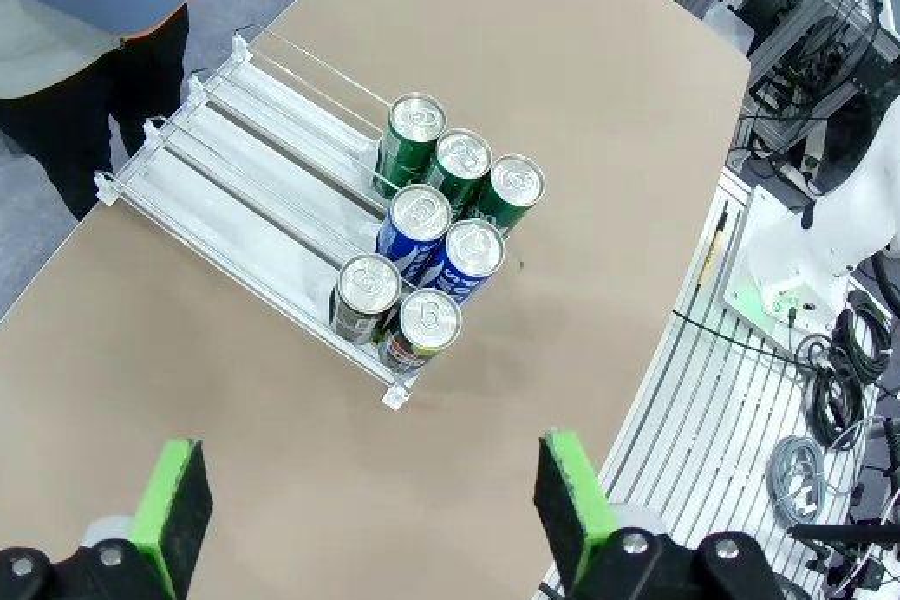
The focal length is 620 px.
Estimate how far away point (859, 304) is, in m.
0.885
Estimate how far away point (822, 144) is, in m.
1.838
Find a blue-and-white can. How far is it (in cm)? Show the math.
Pixel: (469, 255)
Edge pixels: (448, 293), (488, 223)
Size in pixels = √((488 − 448)² + (293 − 223)²) = 81 px
Actual size ≈ 7.0 cm
Depth = focal length × actual size ÷ size in pixels = 620 × 7.0 ÷ 81 = 53.6 cm
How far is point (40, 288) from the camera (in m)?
0.578
